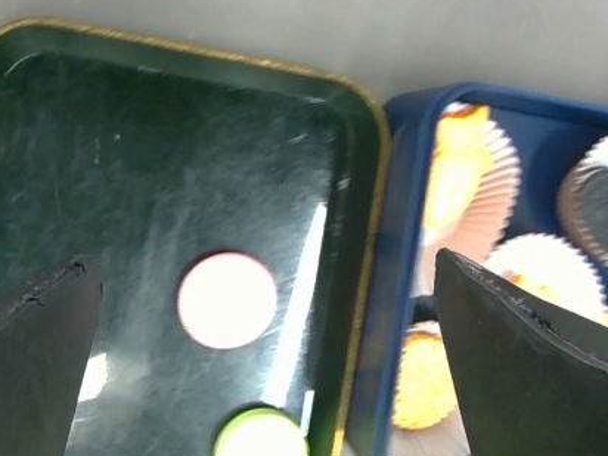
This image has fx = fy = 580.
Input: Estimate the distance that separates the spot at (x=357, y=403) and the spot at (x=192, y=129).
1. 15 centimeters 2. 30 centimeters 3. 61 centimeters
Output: 1
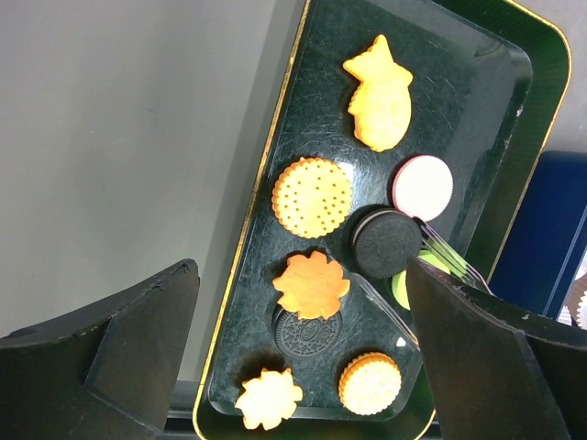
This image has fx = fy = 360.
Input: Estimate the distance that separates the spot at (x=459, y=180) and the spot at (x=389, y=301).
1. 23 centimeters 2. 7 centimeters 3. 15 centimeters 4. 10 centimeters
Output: 4
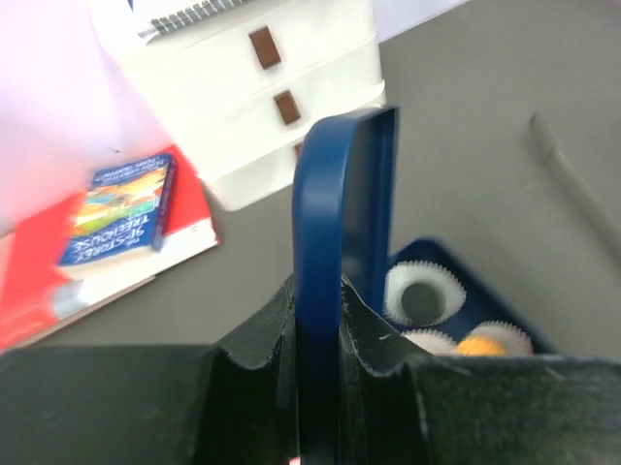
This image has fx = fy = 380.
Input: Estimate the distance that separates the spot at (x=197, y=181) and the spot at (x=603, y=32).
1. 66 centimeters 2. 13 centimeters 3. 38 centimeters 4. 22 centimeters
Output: 1
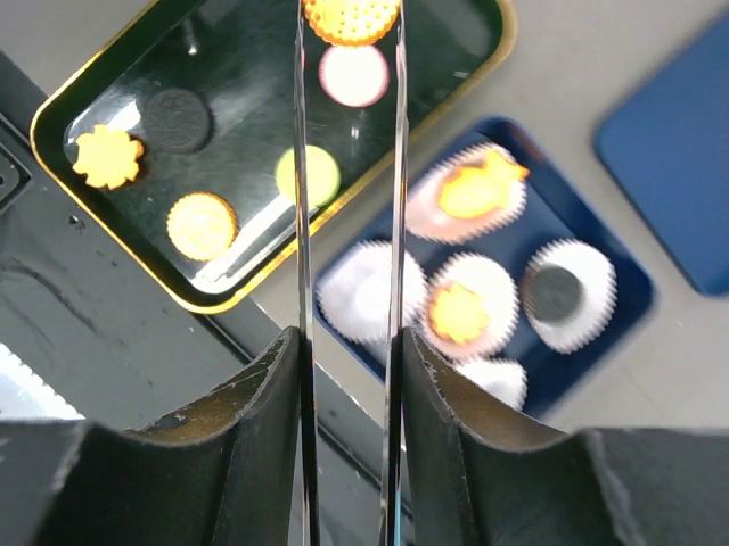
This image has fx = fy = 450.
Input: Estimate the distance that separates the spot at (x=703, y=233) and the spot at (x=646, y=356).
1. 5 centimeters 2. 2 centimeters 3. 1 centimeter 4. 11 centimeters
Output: 4
